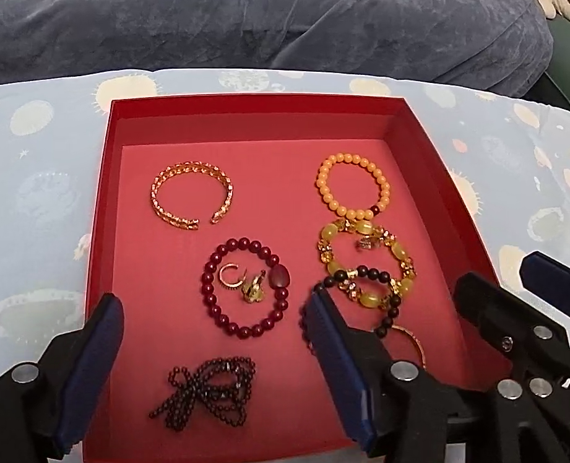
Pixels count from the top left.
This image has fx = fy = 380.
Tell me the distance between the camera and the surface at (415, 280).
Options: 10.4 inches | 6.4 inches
10.4 inches
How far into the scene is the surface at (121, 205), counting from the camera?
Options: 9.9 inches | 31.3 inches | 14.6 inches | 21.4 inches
9.9 inches
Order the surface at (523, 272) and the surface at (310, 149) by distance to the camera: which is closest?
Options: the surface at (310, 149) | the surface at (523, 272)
the surface at (523, 272)
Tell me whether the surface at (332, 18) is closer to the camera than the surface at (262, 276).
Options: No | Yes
No
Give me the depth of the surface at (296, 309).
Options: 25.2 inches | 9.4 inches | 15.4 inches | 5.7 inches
9.4 inches
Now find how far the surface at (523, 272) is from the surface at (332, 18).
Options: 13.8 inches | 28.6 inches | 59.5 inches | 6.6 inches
28.6 inches
